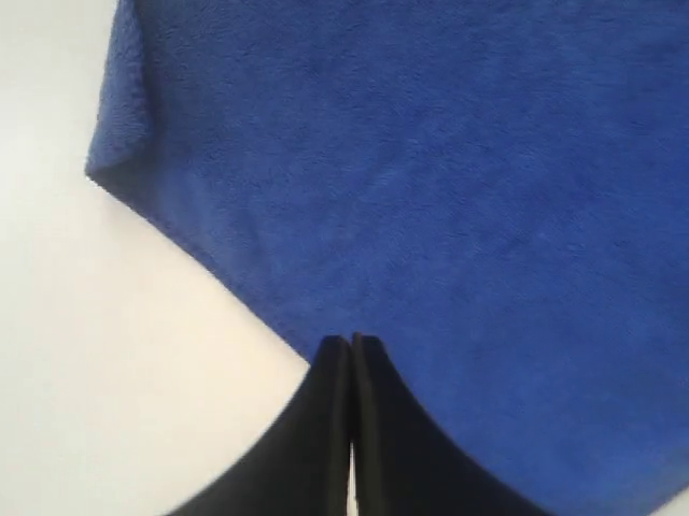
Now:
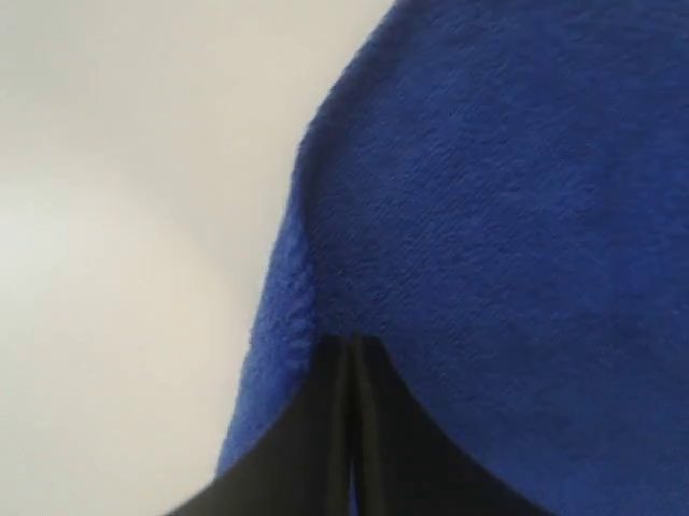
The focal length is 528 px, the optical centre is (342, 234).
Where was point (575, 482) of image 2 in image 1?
[310, 186]
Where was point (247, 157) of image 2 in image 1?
out of view
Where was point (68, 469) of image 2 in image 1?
out of view
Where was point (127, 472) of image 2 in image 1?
[33, 199]
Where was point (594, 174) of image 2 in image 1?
out of view
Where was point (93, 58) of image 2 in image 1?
out of view
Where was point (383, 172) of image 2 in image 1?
out of view
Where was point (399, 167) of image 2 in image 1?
out of view
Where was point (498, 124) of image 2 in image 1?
out of view
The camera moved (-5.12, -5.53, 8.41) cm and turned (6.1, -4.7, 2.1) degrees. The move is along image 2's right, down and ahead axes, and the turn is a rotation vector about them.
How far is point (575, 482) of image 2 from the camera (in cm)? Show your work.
In image 1: (310, 186)
Lens distortion: small
Without the rotation = (310, 186) rotated by (-6.1, 4.7, -2.1) degrees = (353, 243)
Parallax in y = 243 − 482 = -239 px
Pixels from centre = 243 − 234 = 9 px
Depth = (focal length × move down − pixels from centre × move ahead) ÷ parallax = (528 × (-5.53) − 9 × 8.41) ÷ (-239) = (-2919.84 − 75.69) ÷ (-239) = -2995.53 ÷ (-239) = 12.5 cm
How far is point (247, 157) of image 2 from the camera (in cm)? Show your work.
In image 1: out of view, so can't triangulate
Estimated depth ≈ 14.3 cm
